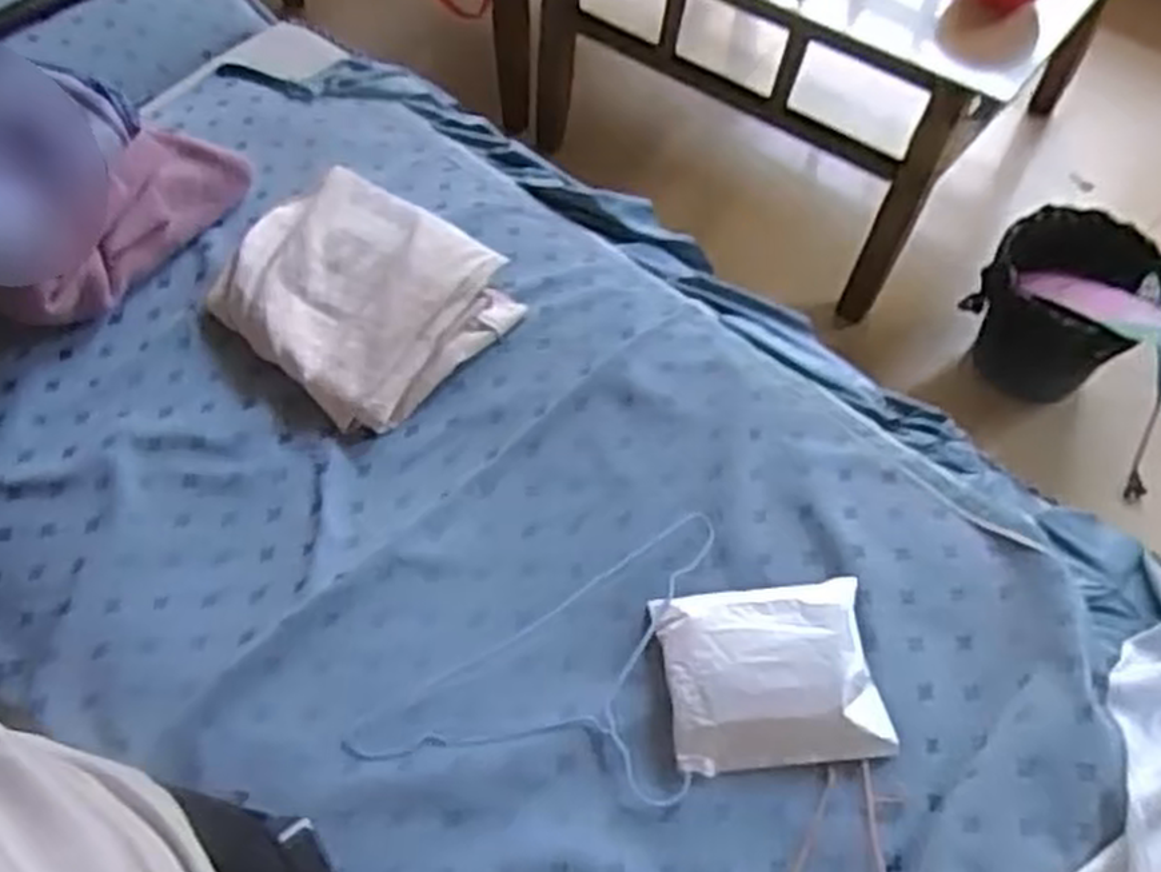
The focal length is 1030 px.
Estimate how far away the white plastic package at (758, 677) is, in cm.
93.4
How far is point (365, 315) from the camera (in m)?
1.179
